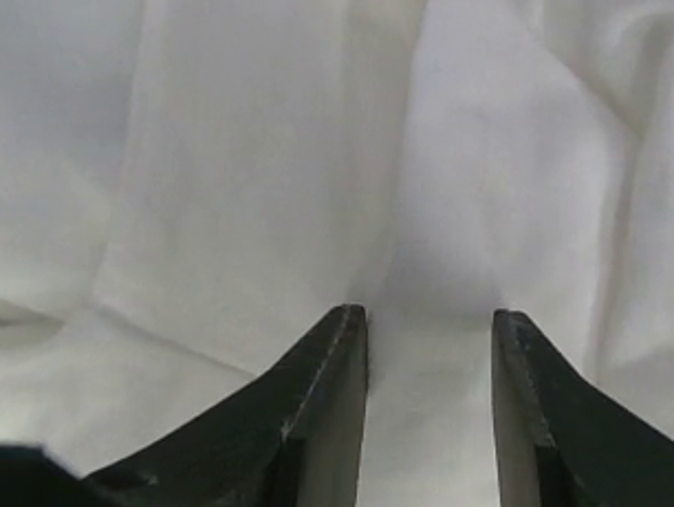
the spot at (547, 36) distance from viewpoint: 15.3 cm
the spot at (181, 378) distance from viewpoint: 16.2 cm
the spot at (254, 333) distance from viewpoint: 16.0 cm
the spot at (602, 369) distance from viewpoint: 15.1 cm
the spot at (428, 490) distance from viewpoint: 16.1 cm
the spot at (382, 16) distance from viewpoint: 15.2 cm
